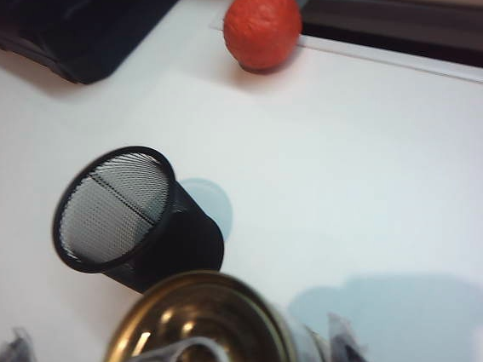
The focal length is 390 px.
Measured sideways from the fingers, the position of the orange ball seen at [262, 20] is 0.044 meters right.
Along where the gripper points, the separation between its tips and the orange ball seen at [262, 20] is 0.312 meters.
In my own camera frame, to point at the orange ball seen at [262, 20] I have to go up.
